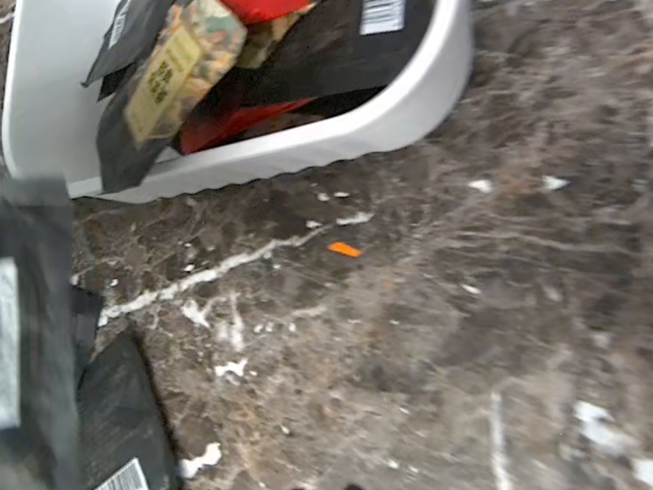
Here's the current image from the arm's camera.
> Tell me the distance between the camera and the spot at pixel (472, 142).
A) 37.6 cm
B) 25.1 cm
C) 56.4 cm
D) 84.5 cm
B
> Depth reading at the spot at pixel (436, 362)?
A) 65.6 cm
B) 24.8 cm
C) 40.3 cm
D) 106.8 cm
B
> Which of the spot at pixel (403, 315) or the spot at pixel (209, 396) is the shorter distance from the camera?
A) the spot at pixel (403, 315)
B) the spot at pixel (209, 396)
A
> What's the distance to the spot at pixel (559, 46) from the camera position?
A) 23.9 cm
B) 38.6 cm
A
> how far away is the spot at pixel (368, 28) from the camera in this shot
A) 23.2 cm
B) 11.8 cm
A
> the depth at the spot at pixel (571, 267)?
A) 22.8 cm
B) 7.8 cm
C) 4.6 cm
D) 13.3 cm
A
